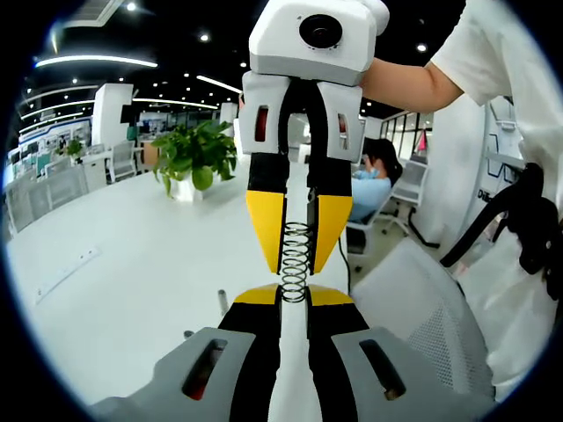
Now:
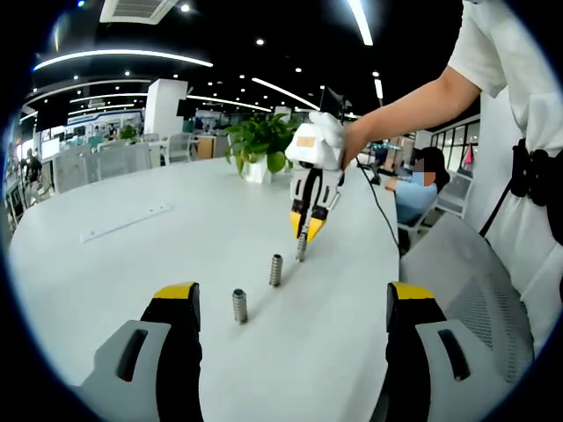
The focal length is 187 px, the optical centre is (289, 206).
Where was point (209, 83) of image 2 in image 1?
[154, 85]
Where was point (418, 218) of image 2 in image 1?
[372, 214]
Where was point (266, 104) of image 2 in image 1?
[212, 101]
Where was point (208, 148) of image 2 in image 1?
[154, 153]
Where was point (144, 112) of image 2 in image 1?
[92, 121]
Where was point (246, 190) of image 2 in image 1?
[178, 212]
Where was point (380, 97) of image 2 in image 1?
hidden
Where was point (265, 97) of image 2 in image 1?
[210, 94]
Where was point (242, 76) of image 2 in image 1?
[186, 75]
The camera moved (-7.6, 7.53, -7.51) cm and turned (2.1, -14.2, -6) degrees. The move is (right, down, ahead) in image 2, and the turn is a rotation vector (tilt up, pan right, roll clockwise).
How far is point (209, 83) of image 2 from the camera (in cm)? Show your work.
In image 1: (154, 85)
Lens distortion: too large to triangulate
Estimated depth ≈ 480.8 cm
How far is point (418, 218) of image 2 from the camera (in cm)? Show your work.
In image 1: (372, 214)
Lens distortion: too large to triangulate
Estimated depth ≈ 94.3 cm
